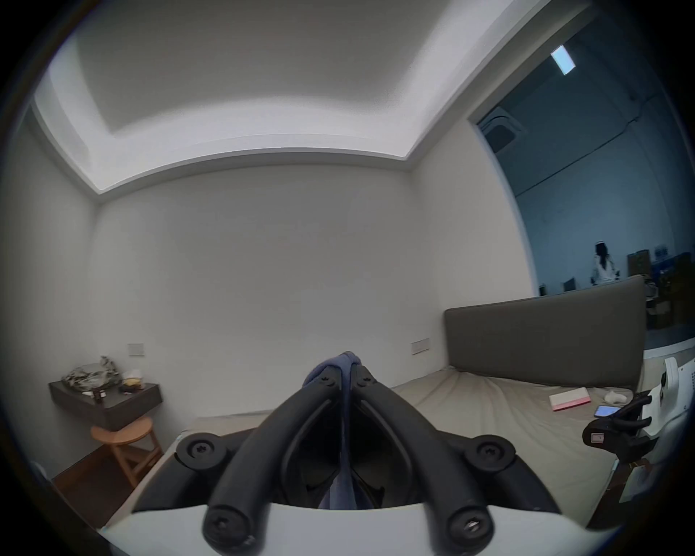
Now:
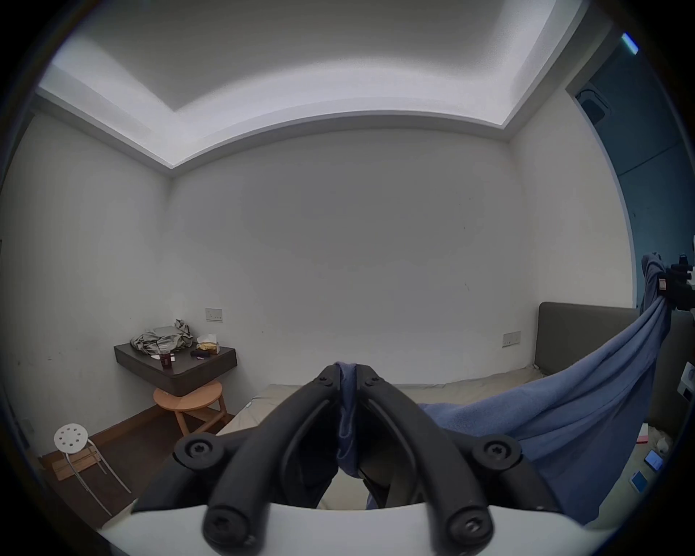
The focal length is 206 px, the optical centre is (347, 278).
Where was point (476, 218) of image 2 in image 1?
[374, 243]
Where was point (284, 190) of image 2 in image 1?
[199, 223]
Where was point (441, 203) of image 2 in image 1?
[341, 233]
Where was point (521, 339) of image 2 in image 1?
[430, 345]
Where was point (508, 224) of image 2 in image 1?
[405, 246]
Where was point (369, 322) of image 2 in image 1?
[281, 347]
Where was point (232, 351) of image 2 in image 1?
[156, 386]
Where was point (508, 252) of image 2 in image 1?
[407, 271]
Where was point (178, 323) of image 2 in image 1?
[103, 359]
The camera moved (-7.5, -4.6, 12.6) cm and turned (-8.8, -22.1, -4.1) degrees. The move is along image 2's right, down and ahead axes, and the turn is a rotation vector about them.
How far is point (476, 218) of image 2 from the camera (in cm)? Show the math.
Match in image 1: (374, 243)
Lens distortion: too large to triangulate
Depth: about 119.4 cm
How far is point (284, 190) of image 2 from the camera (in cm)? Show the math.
Match in image 1: (199, 223)
Lens distortion: too large to triangulate
Depth: about 133.4 cm
